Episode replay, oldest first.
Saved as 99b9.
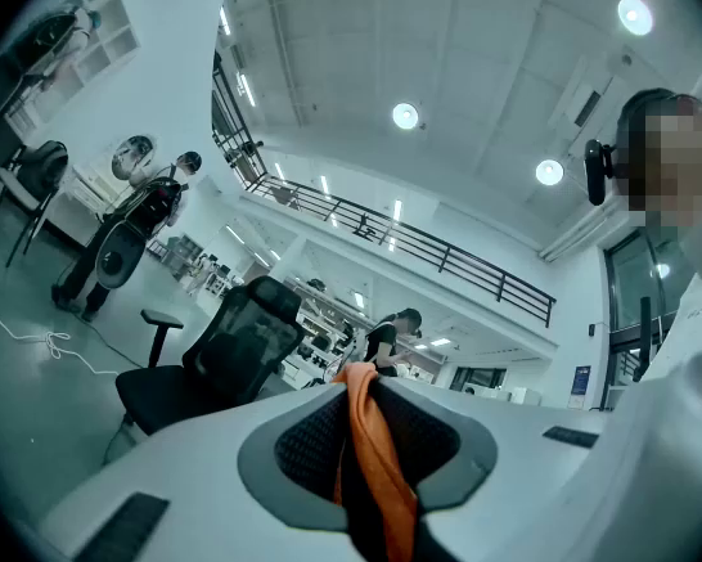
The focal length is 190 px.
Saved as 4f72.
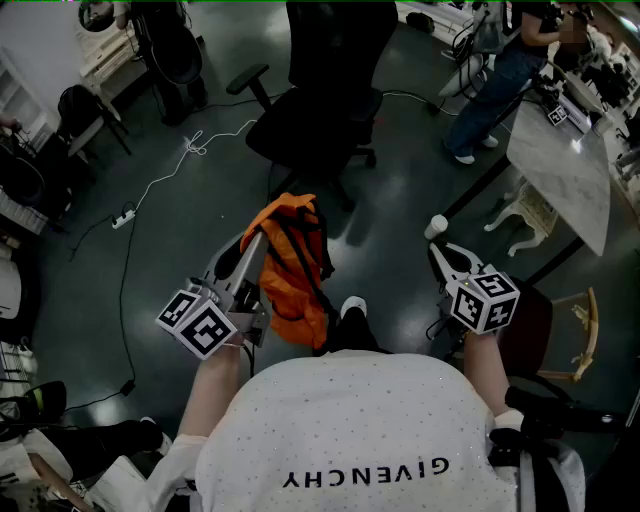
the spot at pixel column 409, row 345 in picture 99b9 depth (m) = 5.55
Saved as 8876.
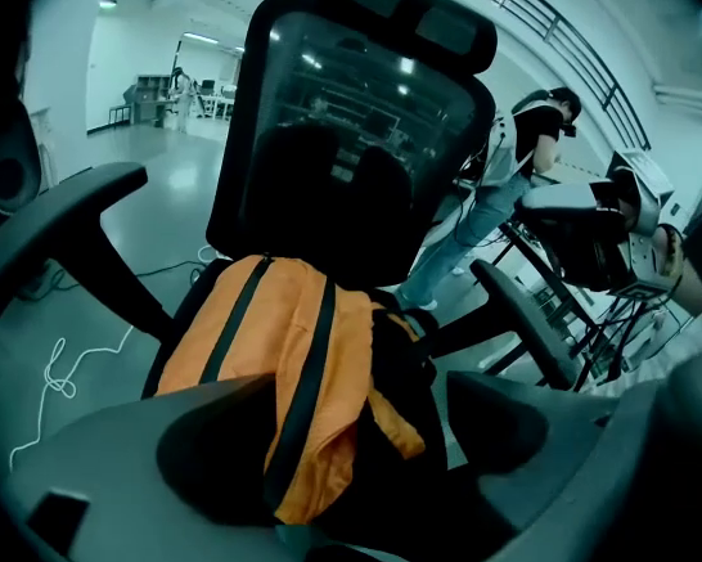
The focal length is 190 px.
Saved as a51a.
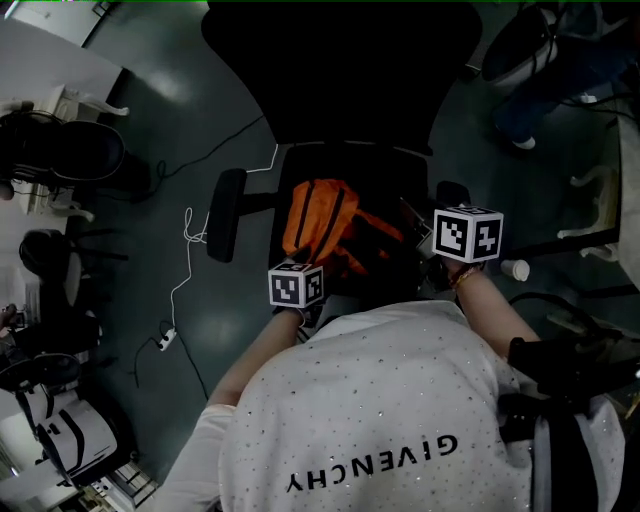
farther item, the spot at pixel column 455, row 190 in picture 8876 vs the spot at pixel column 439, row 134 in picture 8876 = spot at pixel column 455, row 190 in picture 8876
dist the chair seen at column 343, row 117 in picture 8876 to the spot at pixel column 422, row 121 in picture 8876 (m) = 0.16
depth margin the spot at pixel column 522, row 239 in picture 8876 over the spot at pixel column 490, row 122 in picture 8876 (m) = 0.54
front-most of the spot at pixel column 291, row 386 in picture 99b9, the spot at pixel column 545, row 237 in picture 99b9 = spot at pixel column 291, row 386 in picture 99b9
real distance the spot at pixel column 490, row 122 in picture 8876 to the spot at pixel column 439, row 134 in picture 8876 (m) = 0.14
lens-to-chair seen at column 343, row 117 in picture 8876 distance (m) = 0.28
